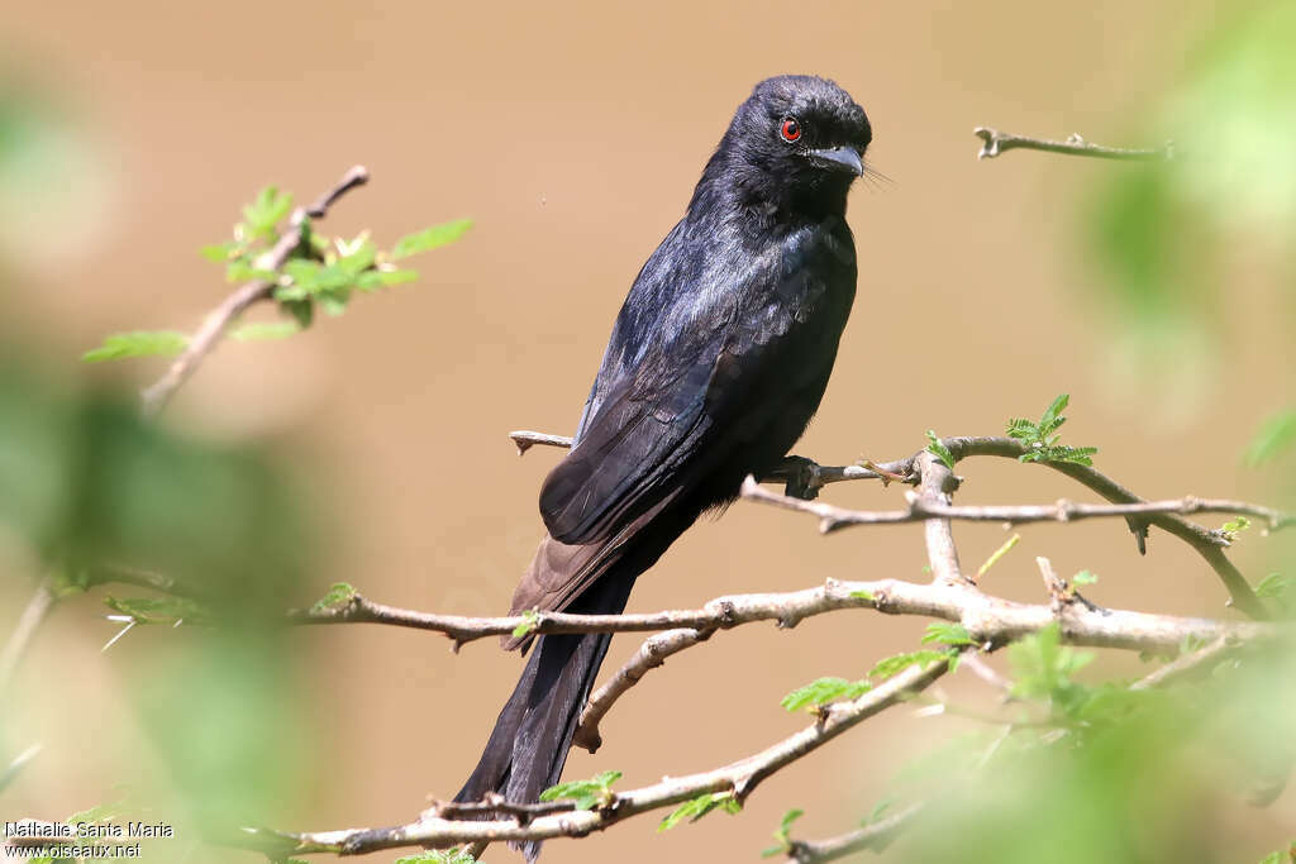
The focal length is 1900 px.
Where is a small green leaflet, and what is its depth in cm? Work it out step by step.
Pixel: (138, 344)
Opposite edges: (82, 356), (187, 338)
Span in pixels = √((187 − 82)² + (356 − 338)²) = 107 px
Physical span ≈ 3.0 cm
Depth = focal length × physical span / span in pixels = 1900 × 3.0 / 107 = 53.3 cm
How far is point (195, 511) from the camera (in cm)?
45.2
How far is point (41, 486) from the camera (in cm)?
45.4
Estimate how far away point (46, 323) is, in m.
0.466
